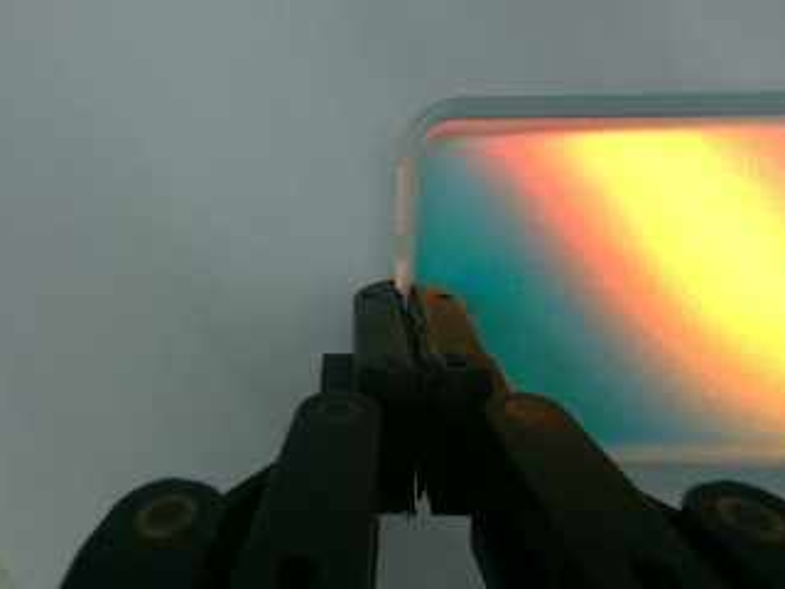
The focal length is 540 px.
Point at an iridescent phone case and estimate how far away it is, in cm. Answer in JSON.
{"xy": [646, 229], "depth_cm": 10.7}
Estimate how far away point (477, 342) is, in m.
0.079
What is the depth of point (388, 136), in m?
0.110
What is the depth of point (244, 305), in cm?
11.6
